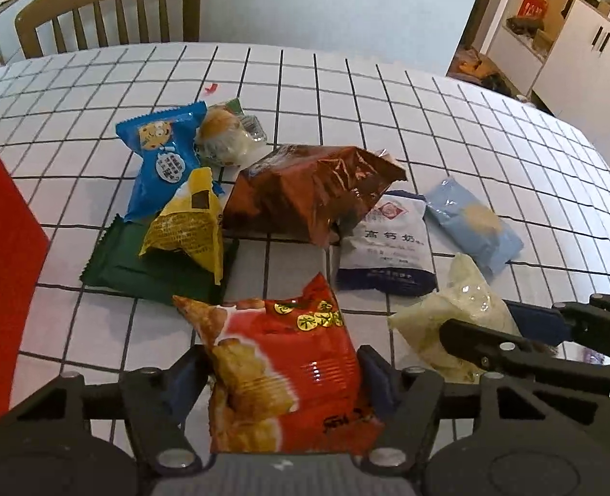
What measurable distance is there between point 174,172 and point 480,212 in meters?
0.22

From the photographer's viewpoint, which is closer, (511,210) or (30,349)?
(30,349)

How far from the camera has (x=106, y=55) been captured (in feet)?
1.14

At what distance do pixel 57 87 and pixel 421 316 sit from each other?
0.42m

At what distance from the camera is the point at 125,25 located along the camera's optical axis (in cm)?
69.0

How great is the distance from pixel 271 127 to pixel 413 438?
276 millimetres

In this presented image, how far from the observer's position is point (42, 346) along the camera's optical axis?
0.543 ft

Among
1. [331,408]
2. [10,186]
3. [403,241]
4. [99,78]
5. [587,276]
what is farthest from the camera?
[99,78]

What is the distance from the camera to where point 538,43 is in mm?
1804

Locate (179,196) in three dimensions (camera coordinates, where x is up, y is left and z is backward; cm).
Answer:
(2.7, 6.5, -17.9)

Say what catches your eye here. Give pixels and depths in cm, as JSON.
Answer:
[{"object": "red snack bag", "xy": [286, 369], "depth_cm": 11.7}]

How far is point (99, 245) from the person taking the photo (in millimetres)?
196

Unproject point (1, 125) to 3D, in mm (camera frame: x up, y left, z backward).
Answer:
(137, 317, -264)

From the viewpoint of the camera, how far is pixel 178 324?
0.626ft

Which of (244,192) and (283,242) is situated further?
(283,242)

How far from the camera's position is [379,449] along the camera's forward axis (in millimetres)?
61

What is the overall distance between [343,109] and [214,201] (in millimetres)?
203

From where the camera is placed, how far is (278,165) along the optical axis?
0.20 m
